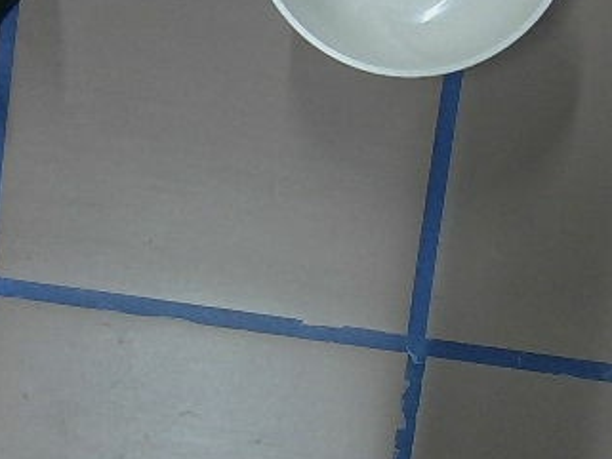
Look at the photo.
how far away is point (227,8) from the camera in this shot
481 mm or so.
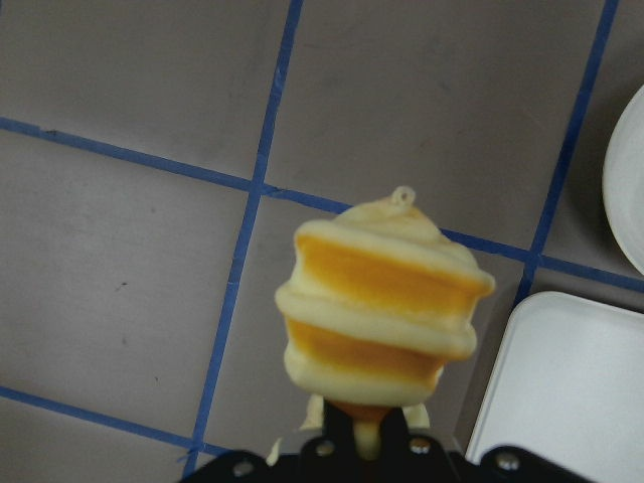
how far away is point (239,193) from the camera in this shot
392 mm or so.
